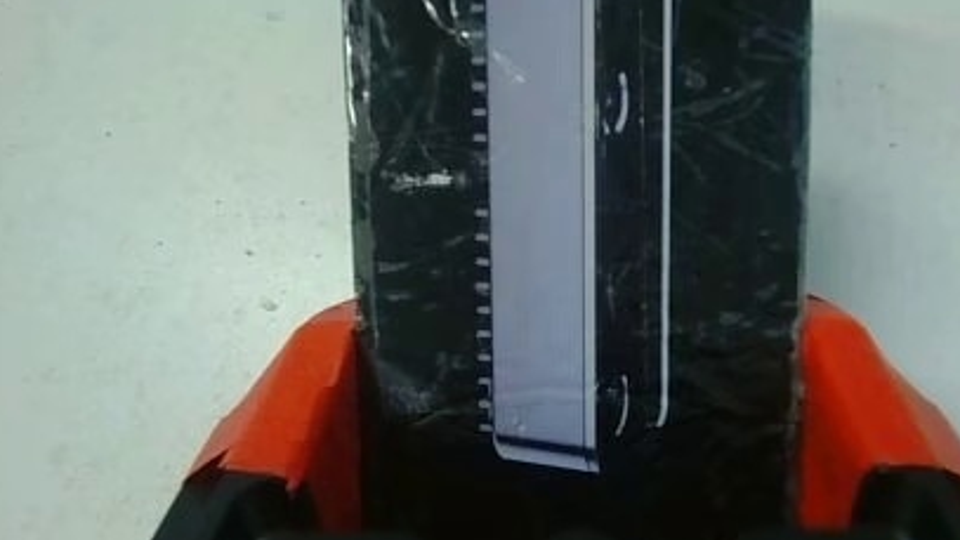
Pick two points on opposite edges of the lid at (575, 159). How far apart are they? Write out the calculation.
Physical size: about 6.1 cm
Opposite edges: (352, 159), (805, 159)
Size in the image = 805 - 352 = 453 px
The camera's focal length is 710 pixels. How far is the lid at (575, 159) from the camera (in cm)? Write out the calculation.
Distance from the camera = focal length * physical size / size in the image = 710 * 6.1 / 453 = 9.6 cm
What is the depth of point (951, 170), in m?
0.148
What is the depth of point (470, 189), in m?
0.096
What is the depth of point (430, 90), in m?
0.094
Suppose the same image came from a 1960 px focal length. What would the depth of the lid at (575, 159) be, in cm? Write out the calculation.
Distance from the camera = focal length * physical size / size in the image = 1960 * 6.1 / 453 = 26.4 cm
